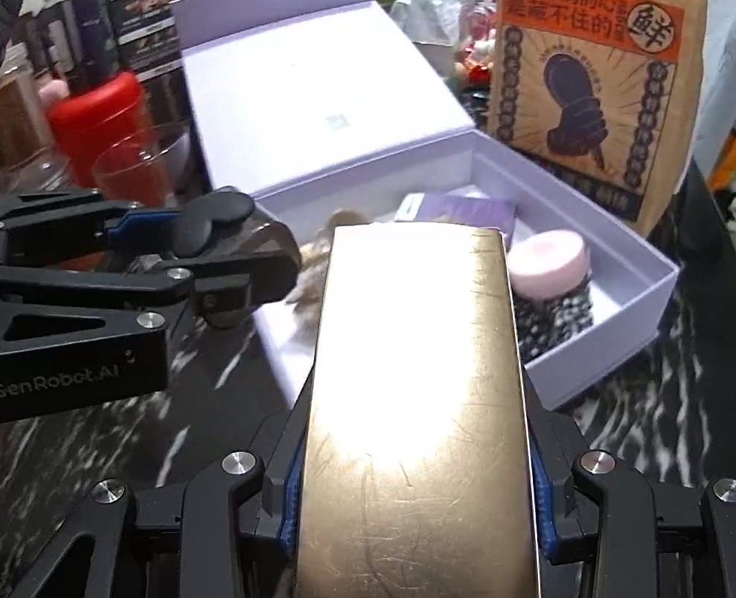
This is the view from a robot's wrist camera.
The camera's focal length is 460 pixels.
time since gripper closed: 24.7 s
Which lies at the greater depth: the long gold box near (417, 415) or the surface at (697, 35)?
surface at (697, 35)
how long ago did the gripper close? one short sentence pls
The gripper closed 24.7 s ago.
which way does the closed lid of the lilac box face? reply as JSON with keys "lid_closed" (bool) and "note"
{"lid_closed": false, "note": "The lilac box's lid is open, not closed."}
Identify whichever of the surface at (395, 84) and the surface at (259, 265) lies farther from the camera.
surface at (395, 84)
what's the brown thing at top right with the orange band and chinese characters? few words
A printed paper bag
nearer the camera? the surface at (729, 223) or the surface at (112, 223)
surface at (112, 223)
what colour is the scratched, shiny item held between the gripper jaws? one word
Gold
